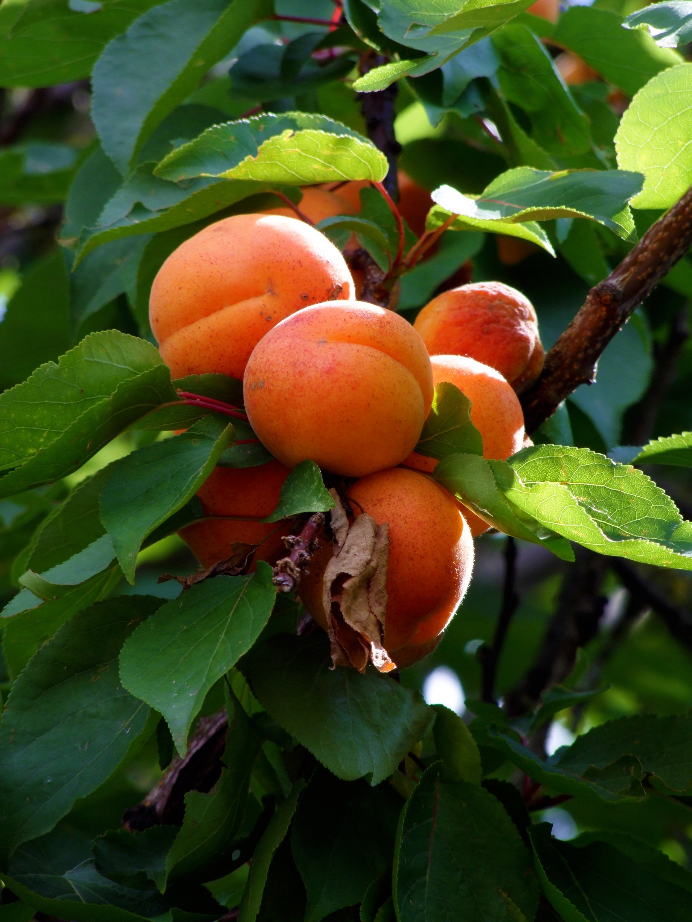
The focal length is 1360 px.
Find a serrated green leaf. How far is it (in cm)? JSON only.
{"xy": [277, 152], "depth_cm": 32.9}
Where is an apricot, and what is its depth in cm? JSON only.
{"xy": [240, 289], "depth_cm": 32.4}
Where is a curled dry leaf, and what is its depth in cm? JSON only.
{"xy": [357, 592], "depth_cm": 29.0}
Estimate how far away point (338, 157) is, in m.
0.335
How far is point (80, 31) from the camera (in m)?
0.470
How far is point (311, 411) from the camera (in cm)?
29.8
